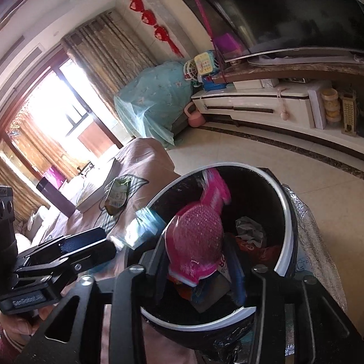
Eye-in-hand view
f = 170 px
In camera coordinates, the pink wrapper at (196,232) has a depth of 0.10 meters.
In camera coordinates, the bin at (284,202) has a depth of 0.13 meters.
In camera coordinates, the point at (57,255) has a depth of 0.15 meters.
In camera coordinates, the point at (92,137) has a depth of 3.31 meters.
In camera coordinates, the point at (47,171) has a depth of 2.91 meters.
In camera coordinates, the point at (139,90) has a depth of 1.71 meters.
